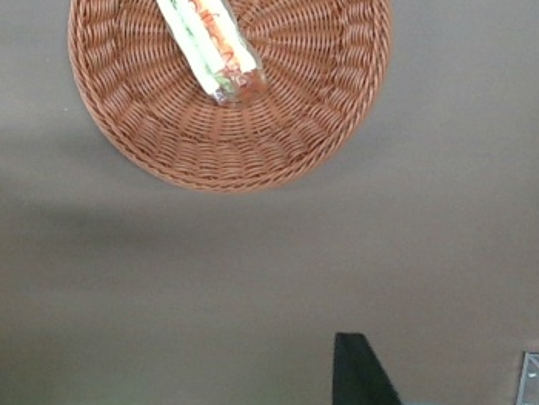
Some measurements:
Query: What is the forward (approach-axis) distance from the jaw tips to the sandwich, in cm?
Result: 35.6
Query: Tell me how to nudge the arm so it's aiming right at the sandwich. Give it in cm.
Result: right by 1.1, up by 9.7
